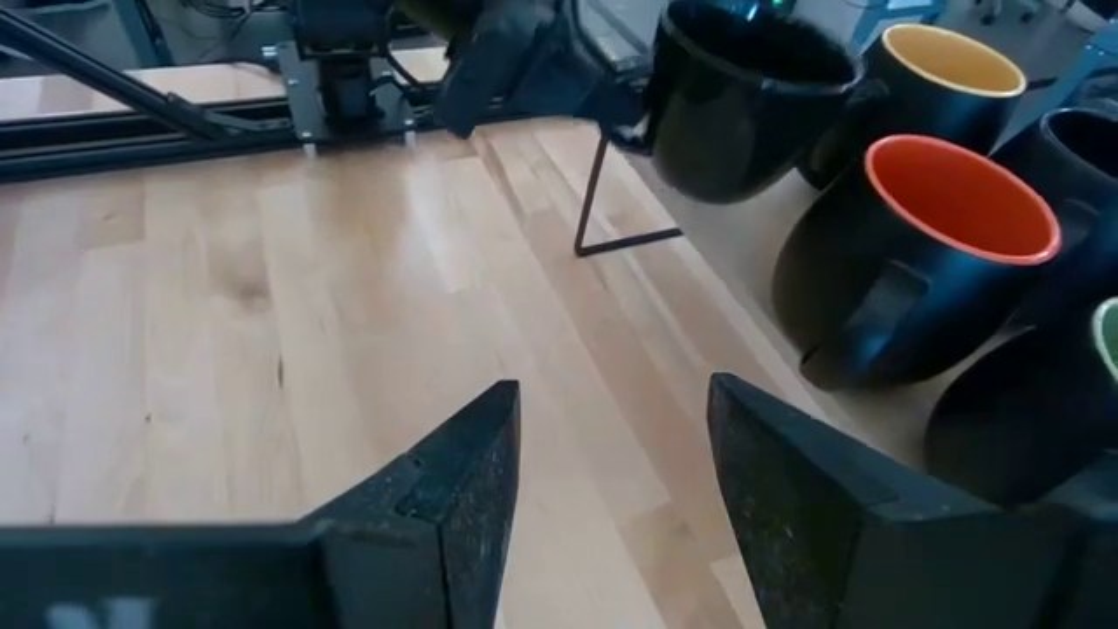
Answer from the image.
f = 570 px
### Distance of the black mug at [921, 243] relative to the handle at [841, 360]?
2.5 inches

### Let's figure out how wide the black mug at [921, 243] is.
3.9 inches

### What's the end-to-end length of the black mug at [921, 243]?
5.5 inches

